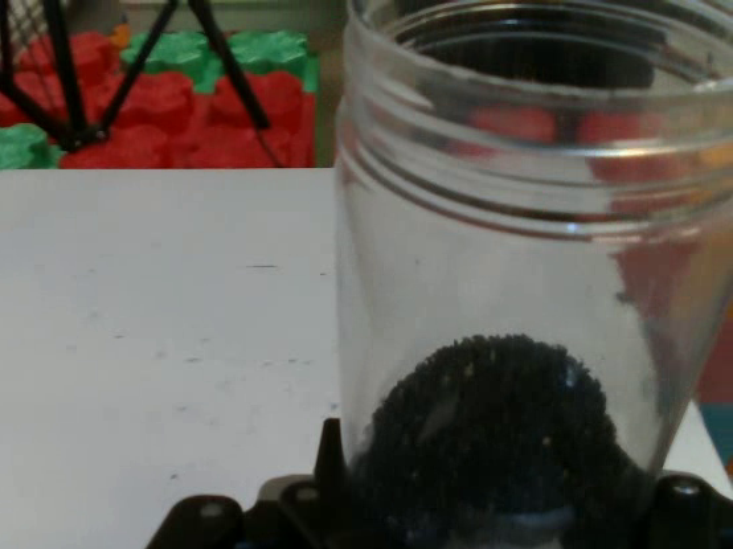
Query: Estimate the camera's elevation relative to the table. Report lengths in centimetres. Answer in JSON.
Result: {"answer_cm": 39.4}
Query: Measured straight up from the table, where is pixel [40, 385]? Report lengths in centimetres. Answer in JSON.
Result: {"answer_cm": 0.0}
